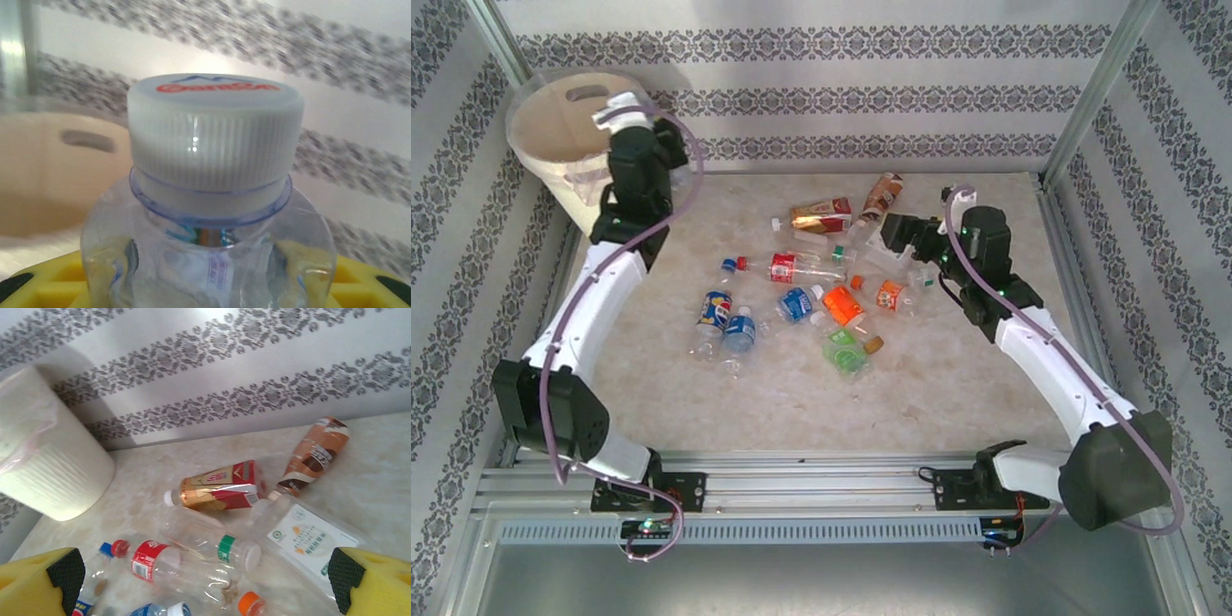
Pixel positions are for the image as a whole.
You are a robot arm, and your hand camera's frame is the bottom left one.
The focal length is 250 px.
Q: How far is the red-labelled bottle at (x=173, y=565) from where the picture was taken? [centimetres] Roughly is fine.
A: It's roughly 37 centimetres from the lens.
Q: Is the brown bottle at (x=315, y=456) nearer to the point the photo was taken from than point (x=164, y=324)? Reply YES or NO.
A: YES
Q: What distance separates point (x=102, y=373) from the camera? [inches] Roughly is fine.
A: Around 22 inches.
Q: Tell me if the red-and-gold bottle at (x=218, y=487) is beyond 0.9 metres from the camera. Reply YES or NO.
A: NO
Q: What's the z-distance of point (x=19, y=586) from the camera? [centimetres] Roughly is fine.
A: 6 centimetres or so.
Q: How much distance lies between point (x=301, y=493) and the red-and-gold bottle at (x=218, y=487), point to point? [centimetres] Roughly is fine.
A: They're about 13 centimetres apart.
